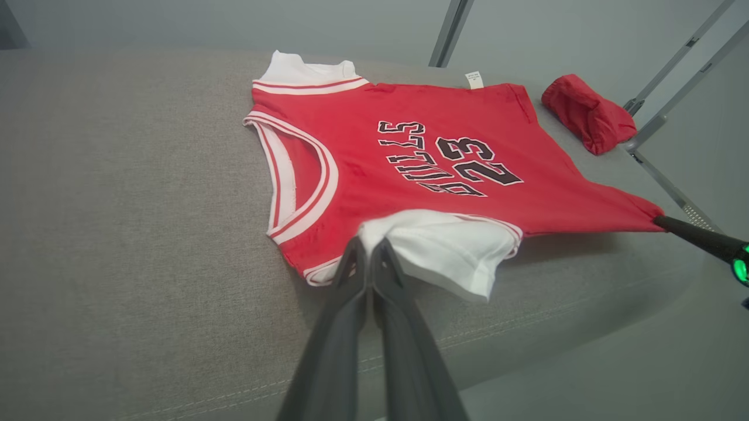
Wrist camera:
To centre the grey cushion at pixel (160,309), which direction would be counterproductive to pan, right or left?
(A) left (B) right
B
Scanning sideways across the image, starting from which edge, right or left, would the red cloth at pixel (591,116) turn up sooner?
(A) right (B) left
A
If a marble started at the grey cushion at pixel (160,309) and rolled straight toward the right edge of the photo, would it cross the photo's centre line?
(A) yes (B) no
A
